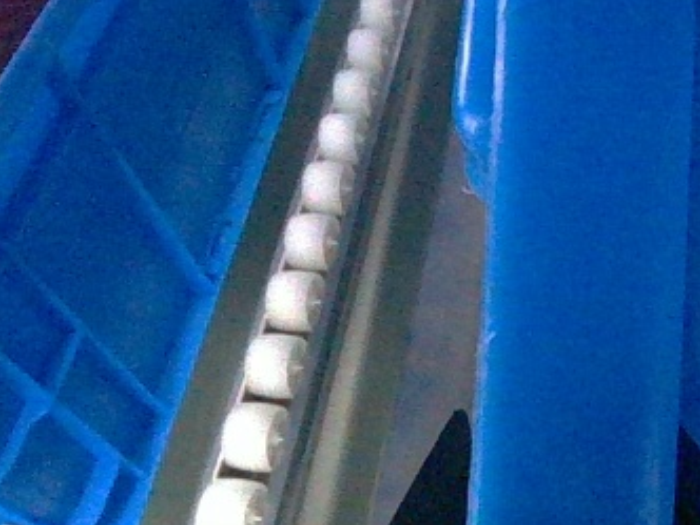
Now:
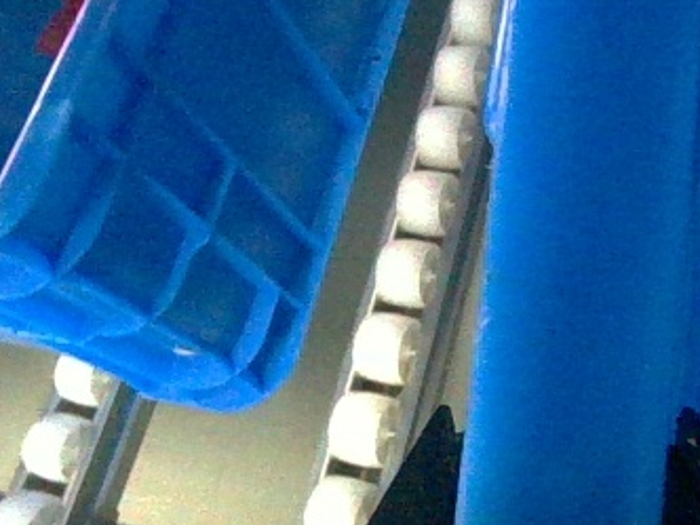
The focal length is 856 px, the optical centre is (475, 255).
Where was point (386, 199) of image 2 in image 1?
[233, 361]
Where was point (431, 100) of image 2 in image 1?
[280, 264]
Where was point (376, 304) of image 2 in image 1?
[221, 470]
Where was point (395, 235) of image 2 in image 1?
[242, 398]
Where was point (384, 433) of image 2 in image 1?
out of view
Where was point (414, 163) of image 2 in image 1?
[262, 326]
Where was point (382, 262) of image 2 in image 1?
[229, 426]
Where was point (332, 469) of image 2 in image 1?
out of view
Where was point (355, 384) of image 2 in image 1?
out of view
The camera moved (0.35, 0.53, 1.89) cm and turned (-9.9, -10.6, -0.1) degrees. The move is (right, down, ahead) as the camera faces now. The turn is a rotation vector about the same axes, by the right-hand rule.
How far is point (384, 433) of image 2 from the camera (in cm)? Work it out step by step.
In image 1: out of view, so can't triangulate
Estimated depth ≈ 32.9 cm
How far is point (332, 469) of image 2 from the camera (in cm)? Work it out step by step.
In image 1: out of view, so can't triangulate
Estimated depth ≈ 33.6 cm
